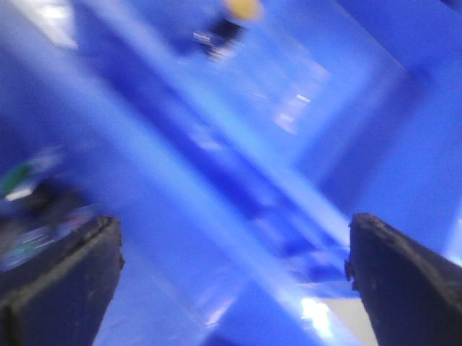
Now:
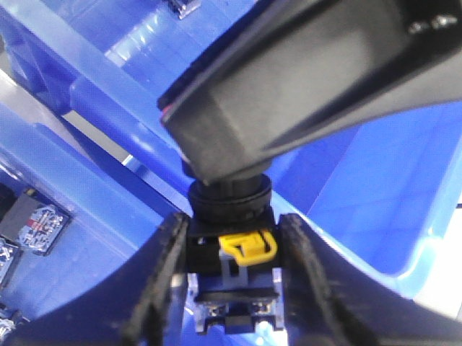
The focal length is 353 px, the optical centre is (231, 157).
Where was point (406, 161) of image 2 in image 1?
[424, 200]
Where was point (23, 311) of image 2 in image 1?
hidden
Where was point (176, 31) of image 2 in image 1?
[214, 73]
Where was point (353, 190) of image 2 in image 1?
hidden
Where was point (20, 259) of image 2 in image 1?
hidden
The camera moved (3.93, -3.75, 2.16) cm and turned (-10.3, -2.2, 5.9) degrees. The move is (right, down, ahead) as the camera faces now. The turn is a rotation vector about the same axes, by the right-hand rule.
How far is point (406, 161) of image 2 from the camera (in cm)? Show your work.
Match in image 1: (424, 200)
Lens distortion: small
With the camera's turn undone = (424, 200) rotated by (10.3, 2.2, -5.9) degrees = (442, 115)
Shift in y = 115 - 161 = -46 px
Pixels from centre = 115 - 157 = -42 px
Depth = (focal length × move down - pixels from centre × move ahead) / shift = (353 × (-3.75) - (-42) × 2.16) / (-46) = (-1323.75 - (-90.72)) / (-46) = -1233.03 / (-46) = 26.8 cm
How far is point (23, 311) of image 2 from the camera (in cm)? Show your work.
Match in image 1: hidden, so can't triangulate
Estimated depth ≈ 26.4 cm
